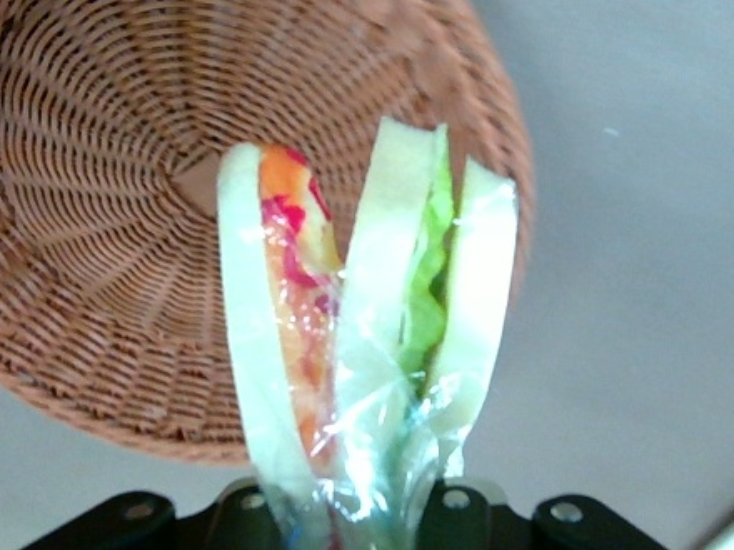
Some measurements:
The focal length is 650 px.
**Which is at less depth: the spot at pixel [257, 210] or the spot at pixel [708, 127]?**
Going with the spot at pixel [257, 210].

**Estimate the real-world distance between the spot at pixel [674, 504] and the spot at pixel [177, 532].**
Roughly 40.6 cm.

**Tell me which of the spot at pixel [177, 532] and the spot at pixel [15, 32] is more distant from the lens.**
The spot at pixel [15, 32] is farther.

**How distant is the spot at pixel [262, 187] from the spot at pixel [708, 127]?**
Roughly 25.6 cm.

